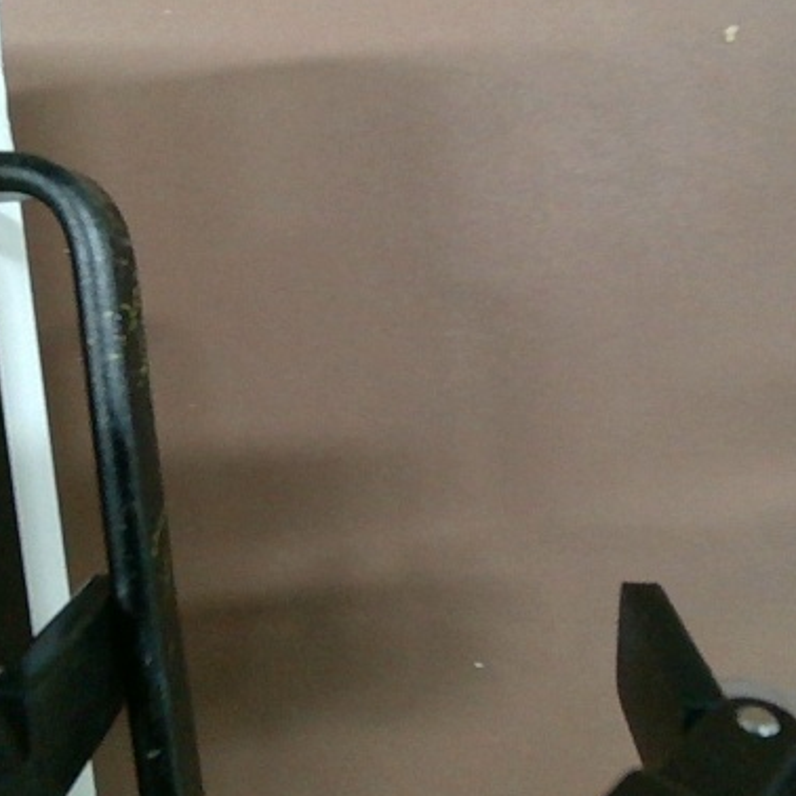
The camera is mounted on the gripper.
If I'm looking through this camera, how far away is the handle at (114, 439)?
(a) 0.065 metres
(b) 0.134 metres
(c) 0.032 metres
b
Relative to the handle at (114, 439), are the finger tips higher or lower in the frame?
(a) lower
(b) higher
a
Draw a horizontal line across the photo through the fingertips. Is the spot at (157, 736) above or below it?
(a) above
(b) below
b
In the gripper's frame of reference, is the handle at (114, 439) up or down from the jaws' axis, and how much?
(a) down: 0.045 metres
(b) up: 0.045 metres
b
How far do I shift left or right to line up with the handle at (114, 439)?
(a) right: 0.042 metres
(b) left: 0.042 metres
b
